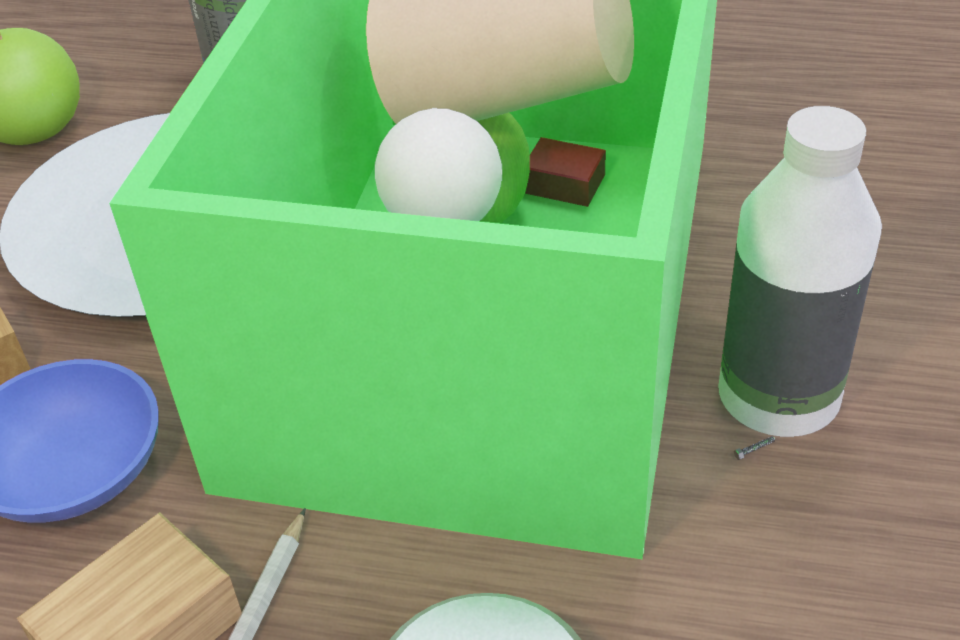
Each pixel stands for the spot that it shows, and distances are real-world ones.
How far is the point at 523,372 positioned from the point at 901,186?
339 mm

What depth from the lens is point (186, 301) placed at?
1.544 feet

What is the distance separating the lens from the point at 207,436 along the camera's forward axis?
52.9 cm

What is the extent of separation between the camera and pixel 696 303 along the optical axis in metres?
0.635

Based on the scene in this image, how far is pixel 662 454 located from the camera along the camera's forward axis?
0.564 m

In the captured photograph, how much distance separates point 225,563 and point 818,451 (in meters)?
0.271

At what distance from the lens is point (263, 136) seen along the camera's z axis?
1.810ft

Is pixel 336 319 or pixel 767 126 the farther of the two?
pixel 767 126

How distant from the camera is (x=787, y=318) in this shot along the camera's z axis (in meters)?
0.517

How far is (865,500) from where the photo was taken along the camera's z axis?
54.0 centimetres

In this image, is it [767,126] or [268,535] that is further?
[767,126]

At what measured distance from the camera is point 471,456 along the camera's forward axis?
0.499 m

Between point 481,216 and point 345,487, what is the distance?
5.25 inches

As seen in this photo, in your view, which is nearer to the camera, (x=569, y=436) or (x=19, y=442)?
(x=569, y=436)

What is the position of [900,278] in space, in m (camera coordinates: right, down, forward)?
(0.220, -0.022, 0.640)

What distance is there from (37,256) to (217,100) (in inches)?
8.80

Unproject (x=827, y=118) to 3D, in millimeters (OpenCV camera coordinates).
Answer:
(138, -80, 487)
